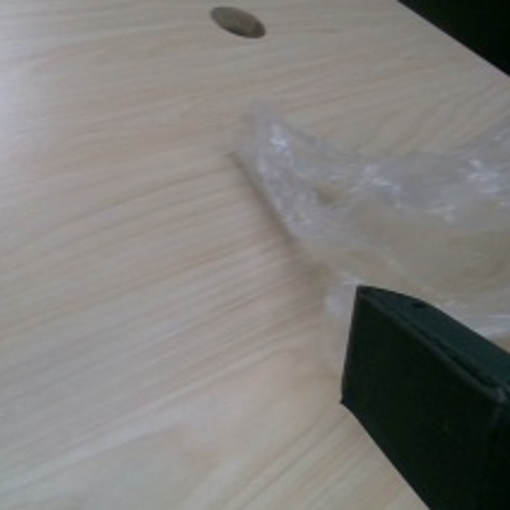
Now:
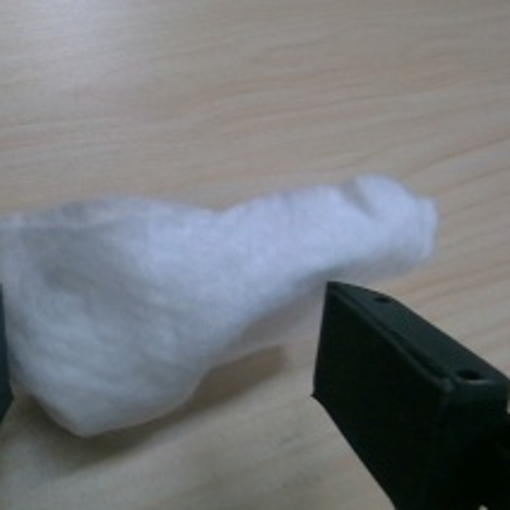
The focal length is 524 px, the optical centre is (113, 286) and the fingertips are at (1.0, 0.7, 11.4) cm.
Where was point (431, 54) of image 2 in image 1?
[78, 145]
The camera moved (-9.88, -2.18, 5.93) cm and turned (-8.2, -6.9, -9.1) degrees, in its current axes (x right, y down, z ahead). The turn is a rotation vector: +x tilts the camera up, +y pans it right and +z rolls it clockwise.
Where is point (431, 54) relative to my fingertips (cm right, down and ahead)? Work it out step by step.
In image 1: (78, 145)
Lens distortion: small
Without the rotation = (78, 145) rotated by (8.2, 6.9, 9.1) degrees = (171, 62)
Parallax in x = 171 − 431 = -260 px
Pixels from centre = 171 − 113 = 58 px
Depth = (focal length × move right − pixels from centre × move ahead) / parallax = (524 × (-9.88) − 58 × 5.93) / (-260) = (-5177.12 − 343.94) / (-260) = -5521.06 / (-260) = 21.2 cm
Right of the camera ≈ 13.0 cm
Down from the camera ≈ -9.5 cm
From the fingertips = (right, down, depth) − fingertips = (13.0, -9.5, 21.2) − (1.0, 0.7, 11.4) = (12.0, -10.2, 9.8) cm
If I closed now, would that point be between the fingertips? no
